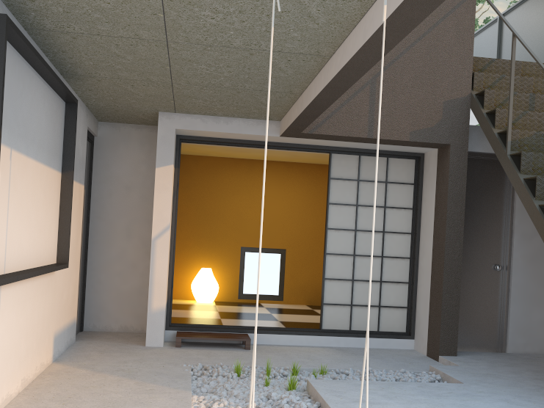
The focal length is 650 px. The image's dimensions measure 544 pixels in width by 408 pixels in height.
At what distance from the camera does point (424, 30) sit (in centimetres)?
611

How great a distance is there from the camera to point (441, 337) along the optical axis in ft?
19.7

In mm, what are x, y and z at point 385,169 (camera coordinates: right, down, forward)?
(1183, -363, 6811)

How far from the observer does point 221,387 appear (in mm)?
4569

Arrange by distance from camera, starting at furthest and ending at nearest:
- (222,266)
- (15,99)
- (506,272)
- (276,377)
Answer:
(222,266)
(506,272)
(276,377)
(15,99)

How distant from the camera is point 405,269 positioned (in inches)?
267

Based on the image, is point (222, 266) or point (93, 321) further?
point (222, 266)

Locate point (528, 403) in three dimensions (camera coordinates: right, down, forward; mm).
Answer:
(1702, 1328, 4245)

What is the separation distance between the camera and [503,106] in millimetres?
5929

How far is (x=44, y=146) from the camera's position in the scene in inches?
170

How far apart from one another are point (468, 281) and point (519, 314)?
0.60m

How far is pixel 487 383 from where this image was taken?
15.9ft

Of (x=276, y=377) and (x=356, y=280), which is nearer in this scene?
(x=276, y=377)

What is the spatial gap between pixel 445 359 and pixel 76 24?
13.8 feet

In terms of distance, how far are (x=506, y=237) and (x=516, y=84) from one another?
1.51 m

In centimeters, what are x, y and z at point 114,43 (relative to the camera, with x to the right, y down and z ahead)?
(-95, -97, 397)

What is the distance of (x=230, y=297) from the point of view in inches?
363

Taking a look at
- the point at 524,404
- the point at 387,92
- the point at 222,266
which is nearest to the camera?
the point at 524,404

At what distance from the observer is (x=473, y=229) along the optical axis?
6.53 m

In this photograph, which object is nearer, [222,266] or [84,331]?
[84,331]

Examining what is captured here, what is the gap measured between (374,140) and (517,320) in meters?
2.32

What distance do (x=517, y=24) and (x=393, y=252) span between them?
3.23m

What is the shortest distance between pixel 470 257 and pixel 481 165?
36.7 inches
